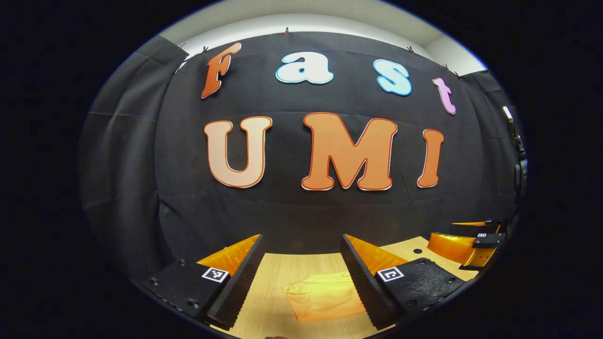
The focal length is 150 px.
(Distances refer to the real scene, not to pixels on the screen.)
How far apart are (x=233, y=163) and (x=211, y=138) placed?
6.84 inches

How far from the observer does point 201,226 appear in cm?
56.8

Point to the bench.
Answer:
[271, 306]

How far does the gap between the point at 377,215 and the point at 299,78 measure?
28.10 inches

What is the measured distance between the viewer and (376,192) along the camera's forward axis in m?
0.551

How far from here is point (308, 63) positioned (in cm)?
43.8

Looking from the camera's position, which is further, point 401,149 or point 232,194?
point 232,194

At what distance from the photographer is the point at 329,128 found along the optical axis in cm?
49.7

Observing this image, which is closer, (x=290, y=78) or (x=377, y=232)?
(x=290, y=78)

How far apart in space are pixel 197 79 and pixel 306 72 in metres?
0.582

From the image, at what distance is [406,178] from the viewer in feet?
1.698

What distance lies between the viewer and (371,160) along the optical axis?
1.665ft

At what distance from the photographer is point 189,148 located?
0.545 m

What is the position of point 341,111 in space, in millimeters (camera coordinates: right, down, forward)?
(141, -254, 482)

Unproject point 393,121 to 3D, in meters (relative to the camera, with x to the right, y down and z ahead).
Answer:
(0.343, -0.225, 0.463)

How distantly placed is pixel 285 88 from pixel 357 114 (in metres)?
0.288

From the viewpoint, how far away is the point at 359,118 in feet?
1.573

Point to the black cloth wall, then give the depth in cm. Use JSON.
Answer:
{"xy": [292, 207], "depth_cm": 58.1}
